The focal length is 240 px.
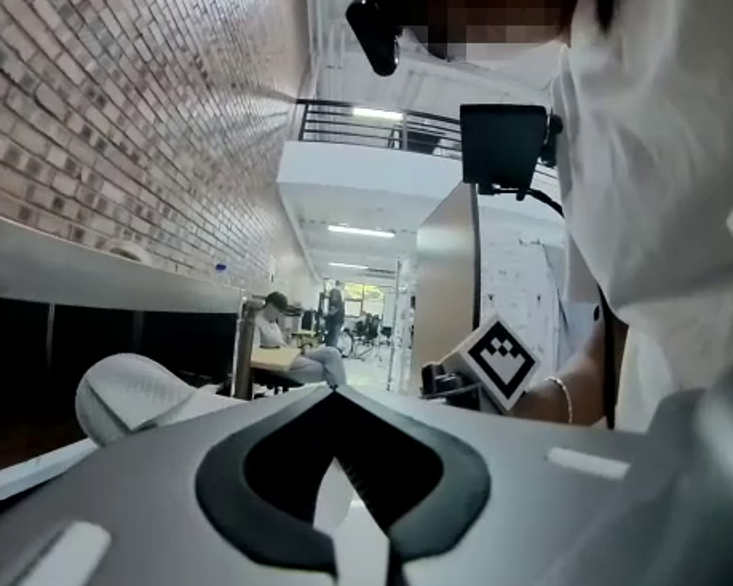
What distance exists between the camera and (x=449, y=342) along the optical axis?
1291 millimetres

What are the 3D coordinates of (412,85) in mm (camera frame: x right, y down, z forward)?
(1029, -3909, 3683)

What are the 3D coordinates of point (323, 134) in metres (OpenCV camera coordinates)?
(-0.528, -2.125, 2.800)

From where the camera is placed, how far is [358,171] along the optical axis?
254.4 centimetres

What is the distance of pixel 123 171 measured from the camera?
0.524m

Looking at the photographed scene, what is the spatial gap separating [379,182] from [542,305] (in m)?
2.058

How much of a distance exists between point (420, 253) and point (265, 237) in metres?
1.625

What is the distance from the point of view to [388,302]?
15.857 feet

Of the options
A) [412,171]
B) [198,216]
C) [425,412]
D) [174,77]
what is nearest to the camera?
[425,412]

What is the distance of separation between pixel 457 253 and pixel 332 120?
279.1 cm

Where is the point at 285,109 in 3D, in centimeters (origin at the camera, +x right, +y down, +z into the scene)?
(-88.6, -213.1, 222.1)

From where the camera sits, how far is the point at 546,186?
2.797 metres

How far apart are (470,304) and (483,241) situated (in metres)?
1.114

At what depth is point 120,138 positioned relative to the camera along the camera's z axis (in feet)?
1.515

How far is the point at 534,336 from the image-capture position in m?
1.970

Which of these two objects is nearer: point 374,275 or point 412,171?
point 412,171

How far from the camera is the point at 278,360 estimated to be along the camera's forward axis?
4.454 feet

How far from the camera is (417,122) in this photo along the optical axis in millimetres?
2942

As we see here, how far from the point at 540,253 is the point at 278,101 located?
118.47 inches

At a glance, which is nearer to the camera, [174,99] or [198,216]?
[174,99]

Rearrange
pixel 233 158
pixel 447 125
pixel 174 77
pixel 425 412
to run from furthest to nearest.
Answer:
pixel 447 125, pixel 233 158, pixel 174 77, pixel 425 412

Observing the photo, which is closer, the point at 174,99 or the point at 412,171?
the point at 174,99

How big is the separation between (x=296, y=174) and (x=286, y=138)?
59.9 cm
